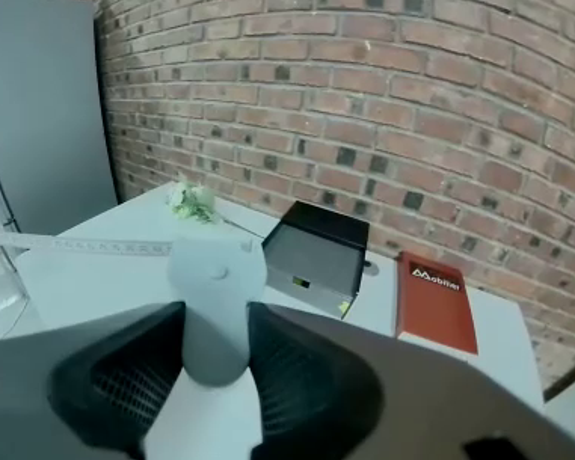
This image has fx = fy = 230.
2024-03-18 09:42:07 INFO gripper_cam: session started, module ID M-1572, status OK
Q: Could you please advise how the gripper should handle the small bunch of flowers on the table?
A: Gently, without crushing the blooms
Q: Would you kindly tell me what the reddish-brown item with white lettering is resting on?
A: The white table
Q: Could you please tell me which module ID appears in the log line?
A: The module ID in the log line is M-1572.
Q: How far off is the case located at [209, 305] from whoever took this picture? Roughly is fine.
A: 106 mm.
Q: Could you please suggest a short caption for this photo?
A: Gripper above a white table by a brick wall
